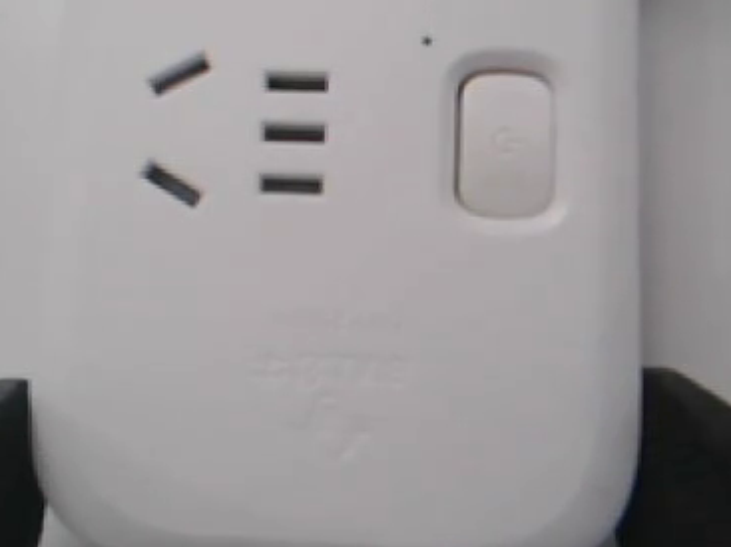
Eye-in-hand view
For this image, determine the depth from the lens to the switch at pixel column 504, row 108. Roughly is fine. 4 inches
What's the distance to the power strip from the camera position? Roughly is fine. 4 inches
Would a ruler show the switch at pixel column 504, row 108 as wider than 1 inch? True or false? false
